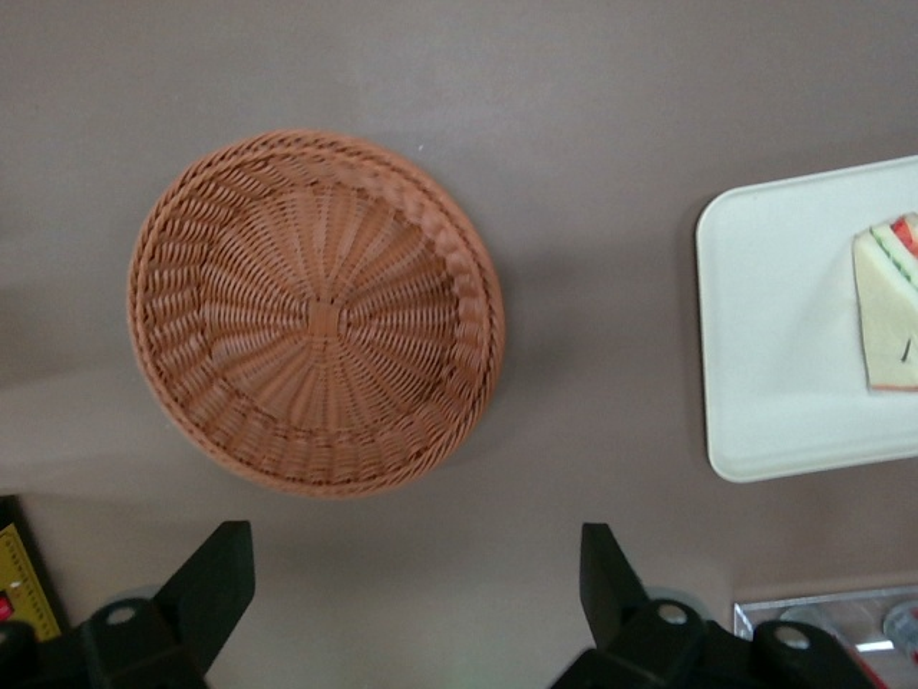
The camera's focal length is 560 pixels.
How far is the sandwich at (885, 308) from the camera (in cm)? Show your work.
Physical size ≈ 15.2 cm
Opposite edges: (885, 221), (885, 391)
Apparent size = 391 − 221 = 170 px
Distance = focal length × physical size ÷ apparent size = 560 × 15.2 ÷ 170 = 50.1 cm
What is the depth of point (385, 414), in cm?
49.4
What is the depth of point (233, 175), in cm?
40.5
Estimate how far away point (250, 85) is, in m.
0.43
